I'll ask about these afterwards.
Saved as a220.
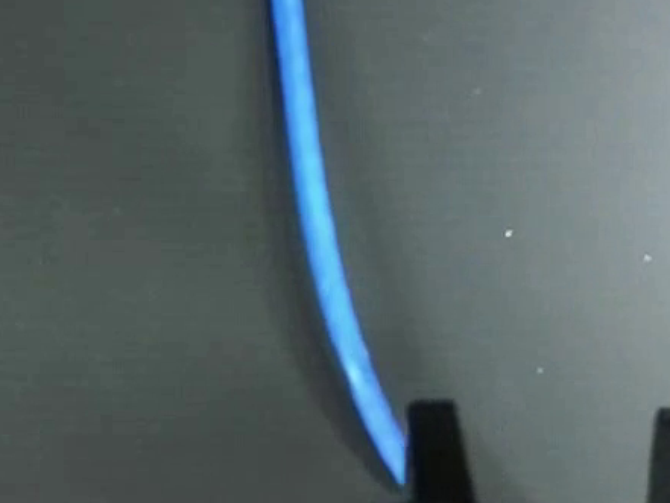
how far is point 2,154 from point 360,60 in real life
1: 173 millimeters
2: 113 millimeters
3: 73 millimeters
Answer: 3: 73 millimeters
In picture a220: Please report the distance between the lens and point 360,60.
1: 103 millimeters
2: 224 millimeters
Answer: 2: 224 millimeters
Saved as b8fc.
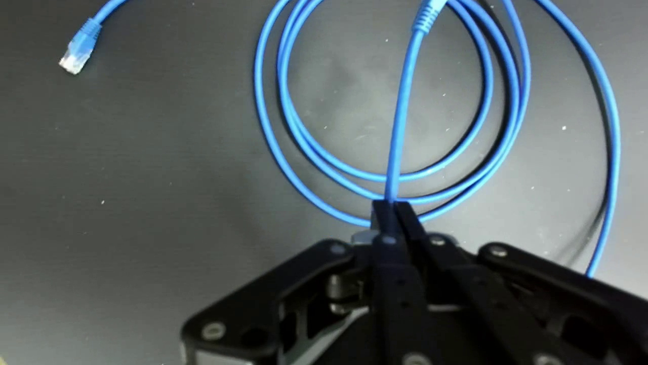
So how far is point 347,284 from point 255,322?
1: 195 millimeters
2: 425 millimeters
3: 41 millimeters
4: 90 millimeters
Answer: 3: 41 millimeters
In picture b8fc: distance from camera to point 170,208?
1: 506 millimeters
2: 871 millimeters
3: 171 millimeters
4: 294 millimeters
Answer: 4: 294 millimeters
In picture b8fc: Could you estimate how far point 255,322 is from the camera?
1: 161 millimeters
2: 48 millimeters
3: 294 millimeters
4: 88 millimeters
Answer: 4: 88 millimeters
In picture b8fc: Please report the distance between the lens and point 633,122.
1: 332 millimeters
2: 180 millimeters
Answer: 1: 332 millimeters
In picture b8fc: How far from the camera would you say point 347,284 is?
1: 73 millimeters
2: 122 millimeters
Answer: 2: 122 millimeters
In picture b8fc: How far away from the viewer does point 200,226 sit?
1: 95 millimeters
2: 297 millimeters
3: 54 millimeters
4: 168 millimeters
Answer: 2: 297 millimeters
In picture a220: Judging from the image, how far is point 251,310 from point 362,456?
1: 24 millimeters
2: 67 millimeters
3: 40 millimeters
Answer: 3: 40 millimeters
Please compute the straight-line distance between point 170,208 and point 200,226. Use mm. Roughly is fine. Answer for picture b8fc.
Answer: 27 millimeters
